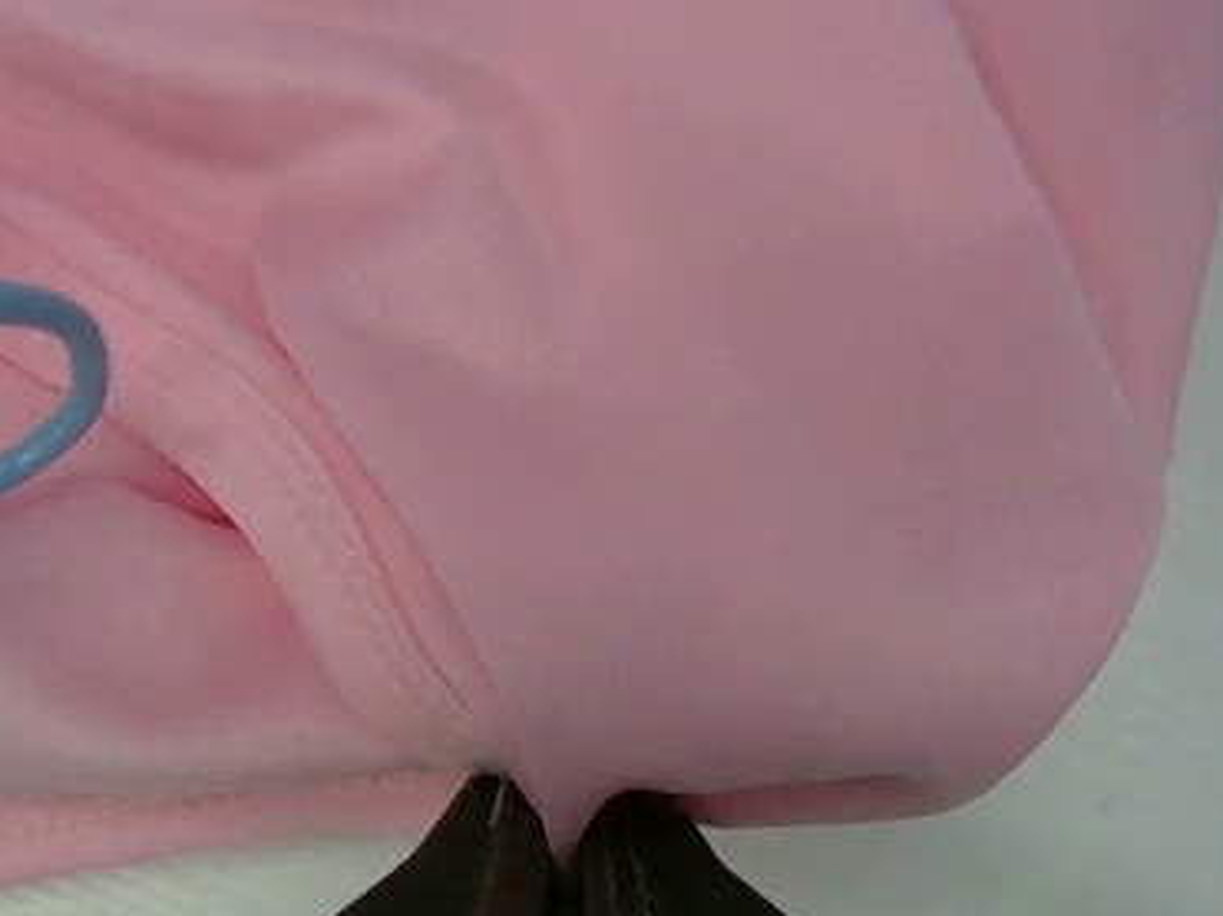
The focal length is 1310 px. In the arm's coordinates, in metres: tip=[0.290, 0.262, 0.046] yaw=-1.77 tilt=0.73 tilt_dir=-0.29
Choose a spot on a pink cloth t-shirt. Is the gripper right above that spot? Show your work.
Pink cloth t-shirt: at (632, 246)
Spot straight below the gripper: (567, 785)
Gap right in the picture ~ 0.008 m
Gap up in the picture ~ 0.061 m
Picture right, in the arm's axes = (cos(yaw), sin(yaw)) = (cos(-1.77), sin(-1.77)) = (-0.198, -0.980)
Picture up, in the arm's axes = (-sin(yaw), cos(yaw)) = (0.980, -0.198)
Move = gap right * picture right + gap up * picture up = 0.008 * (-0.198, -0.980) + 0.061 * (0.980, -0.198) = (0.058, -0.020) m
Goal = tip + move = (0.290, 0.262) + (0.058, -0.020) = (0.348, 0.242) m
Length of the move = sqrt(0.058**2 + (-0.020)**2) = 0.061 m
Lined up (within 0.02 m)? 0.061 >= 0.02, so no
